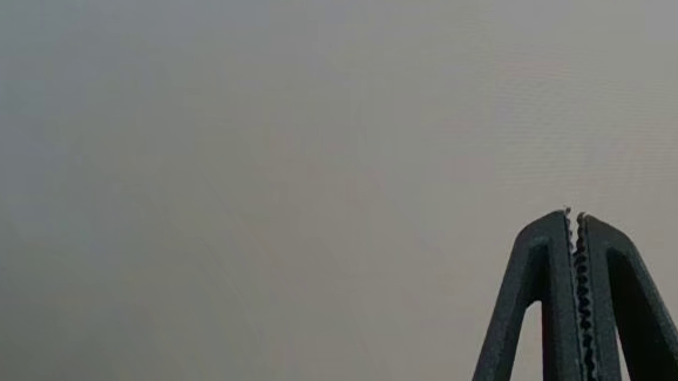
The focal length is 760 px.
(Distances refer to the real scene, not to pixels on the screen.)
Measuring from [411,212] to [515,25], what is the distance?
161 mm

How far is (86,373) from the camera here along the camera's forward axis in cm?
74.4

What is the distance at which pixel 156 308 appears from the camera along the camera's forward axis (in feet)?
2.238

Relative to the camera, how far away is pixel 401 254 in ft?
1.939

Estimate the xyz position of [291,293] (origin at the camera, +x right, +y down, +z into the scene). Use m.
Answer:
(-0.037, 0.085, 0.637)

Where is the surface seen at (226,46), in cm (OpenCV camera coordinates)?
(-7.1, -9.4, 54.2)

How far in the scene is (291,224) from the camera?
601mm

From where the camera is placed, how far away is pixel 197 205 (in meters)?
0.615

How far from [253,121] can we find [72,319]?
0.912 ft

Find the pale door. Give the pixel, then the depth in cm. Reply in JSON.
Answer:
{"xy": [331, 90], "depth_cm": 53.7}

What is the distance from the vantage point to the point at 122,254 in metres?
0.659

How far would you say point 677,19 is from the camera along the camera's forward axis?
17.69 inches

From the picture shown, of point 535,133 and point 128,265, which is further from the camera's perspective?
point 128,265

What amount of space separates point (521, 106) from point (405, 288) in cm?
18.3

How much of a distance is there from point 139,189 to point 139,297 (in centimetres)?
11.0

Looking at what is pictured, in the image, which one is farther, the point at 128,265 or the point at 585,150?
the point at 128,265

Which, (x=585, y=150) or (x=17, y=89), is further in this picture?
(x=17, y=89)

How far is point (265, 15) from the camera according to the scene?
523mm
